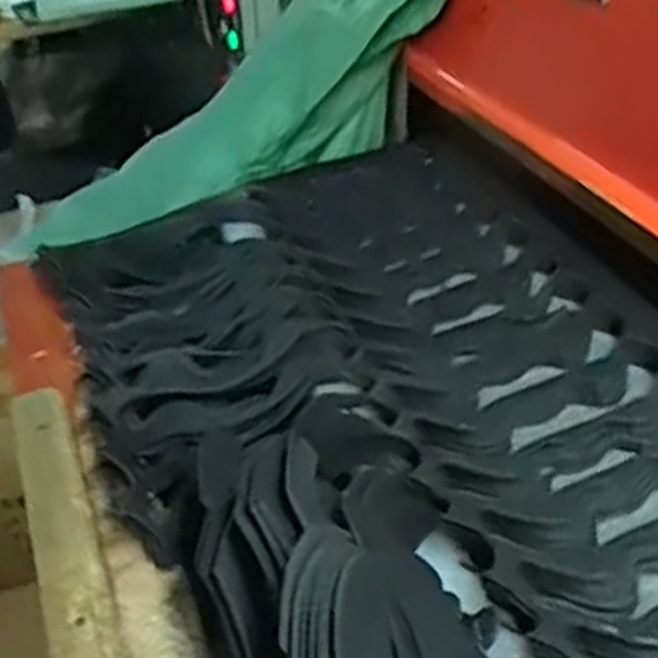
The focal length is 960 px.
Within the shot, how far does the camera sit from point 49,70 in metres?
2.76

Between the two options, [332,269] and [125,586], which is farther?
[332,269]

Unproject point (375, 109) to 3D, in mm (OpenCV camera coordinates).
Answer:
(53, -251, 1110)

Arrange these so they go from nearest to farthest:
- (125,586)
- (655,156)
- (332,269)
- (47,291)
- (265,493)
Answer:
(265,493) < (125,586) < (655,156) < (332,269) < (47,291)

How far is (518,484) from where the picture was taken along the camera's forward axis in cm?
65.1

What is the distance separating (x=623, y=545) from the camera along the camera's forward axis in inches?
23.60

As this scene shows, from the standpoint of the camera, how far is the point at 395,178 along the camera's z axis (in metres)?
1.03

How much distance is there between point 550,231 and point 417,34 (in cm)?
31.3

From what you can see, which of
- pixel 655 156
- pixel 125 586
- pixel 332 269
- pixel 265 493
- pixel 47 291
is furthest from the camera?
pixel 47 291

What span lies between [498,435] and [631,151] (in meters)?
0.28

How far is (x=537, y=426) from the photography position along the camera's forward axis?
69.8 cm

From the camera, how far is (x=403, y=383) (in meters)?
0.72

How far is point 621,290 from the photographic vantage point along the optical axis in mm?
792

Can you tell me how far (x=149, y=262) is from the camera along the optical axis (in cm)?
93.9

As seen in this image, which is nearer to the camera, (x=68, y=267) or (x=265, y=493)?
(x=265, y=493)

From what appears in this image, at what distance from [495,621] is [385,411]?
182mm

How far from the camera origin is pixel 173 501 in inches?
25.72

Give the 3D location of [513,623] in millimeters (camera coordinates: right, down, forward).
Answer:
(106, 169, 557)

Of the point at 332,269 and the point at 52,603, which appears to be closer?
the point at 52,603

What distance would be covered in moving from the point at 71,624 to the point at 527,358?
0.40 meters

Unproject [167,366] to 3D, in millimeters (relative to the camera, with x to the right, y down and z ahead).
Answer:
(-136, 31, 803)

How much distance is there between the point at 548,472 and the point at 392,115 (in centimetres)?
59.7

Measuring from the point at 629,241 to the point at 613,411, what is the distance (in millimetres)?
159
